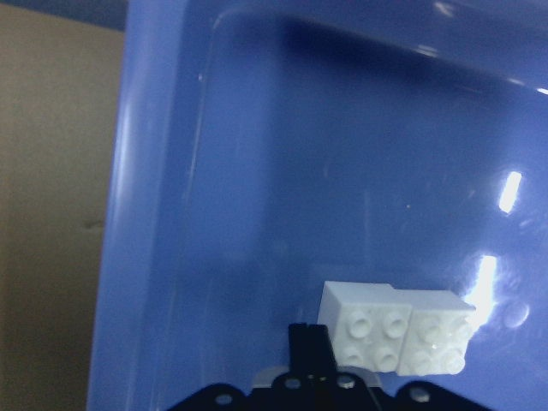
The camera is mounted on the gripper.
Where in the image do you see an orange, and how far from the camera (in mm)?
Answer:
The camera can't see the orange from here.
From where this photo was taken, how far away is the surface at (x=29, y=248) in mm? Tell me briefly.
Answer:
139 millimeters or so.
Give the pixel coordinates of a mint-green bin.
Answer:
I'd need a view that shows the mint-green bin, and this one doesn't.
Give the pixel coordinates of any blocks.
Answer:
(x=397, y=330)
